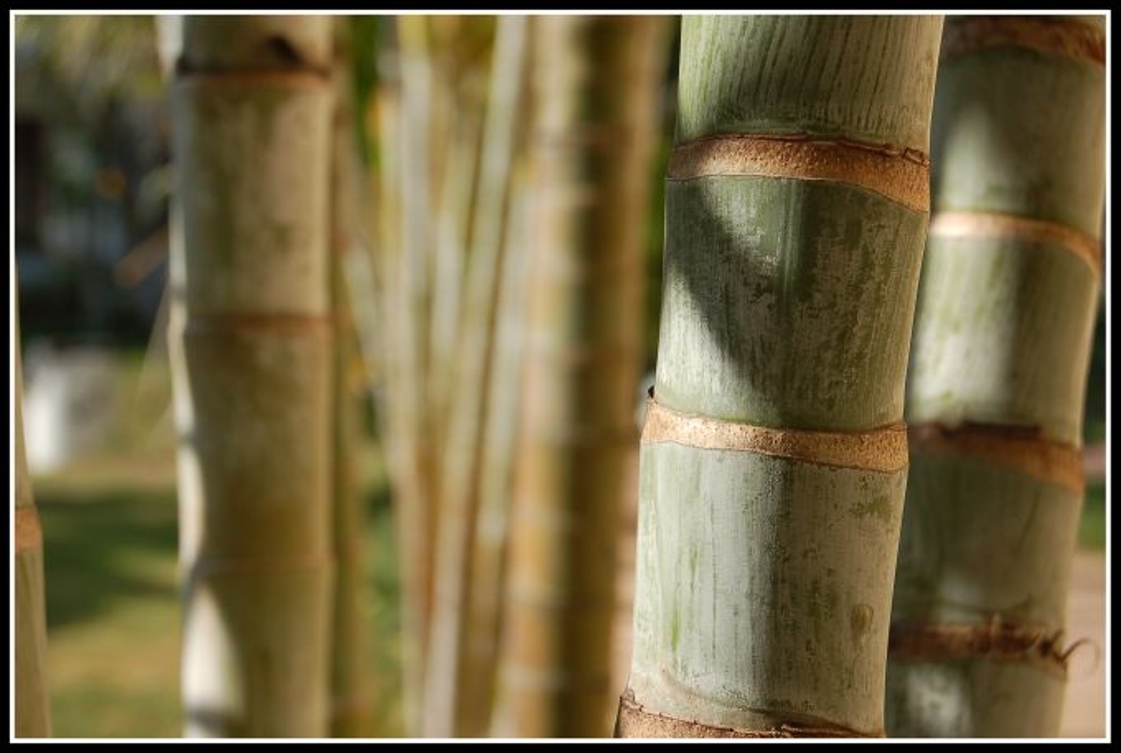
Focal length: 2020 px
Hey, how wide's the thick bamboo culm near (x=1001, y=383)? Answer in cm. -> Somewhere near 7.3 cm.
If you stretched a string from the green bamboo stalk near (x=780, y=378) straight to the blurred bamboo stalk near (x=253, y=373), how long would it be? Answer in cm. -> About 37.6 cm apart.
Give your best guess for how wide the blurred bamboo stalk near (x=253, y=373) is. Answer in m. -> Around 0.075 m, I'd say.
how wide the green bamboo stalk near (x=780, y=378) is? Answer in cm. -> Looks like 8.0 cm.
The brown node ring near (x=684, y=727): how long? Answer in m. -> 0.093 m or so.
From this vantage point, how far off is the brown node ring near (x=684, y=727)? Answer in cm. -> 69.4 cm or so.
